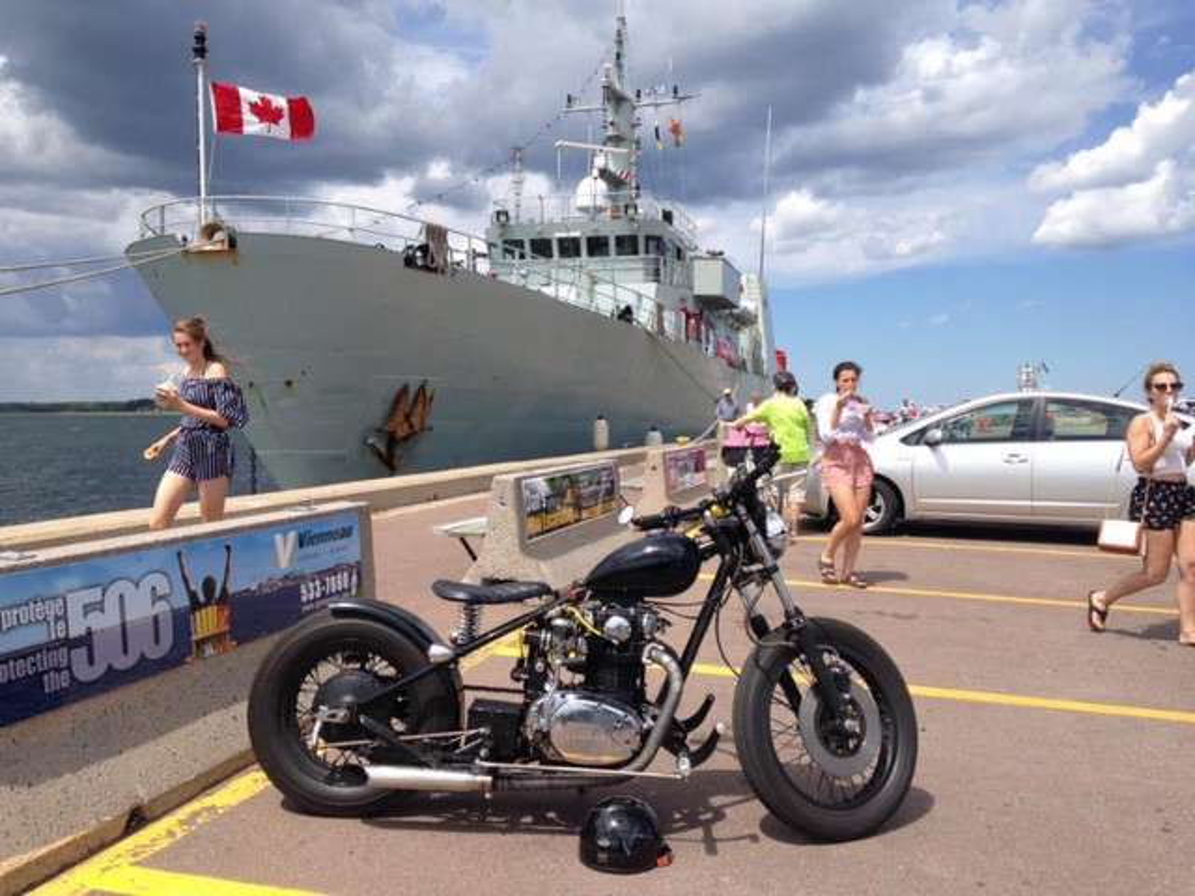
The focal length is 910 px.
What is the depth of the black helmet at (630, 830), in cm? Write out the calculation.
Opposite edges: (578, 848), (670, 848)
True size ≈ 28.4 cm
Apparent size = 670 - 578 = 92 px
Distance from the camera = focal length × true size / apparent size = 910 × 28.4 / 92 = 280.9 cm
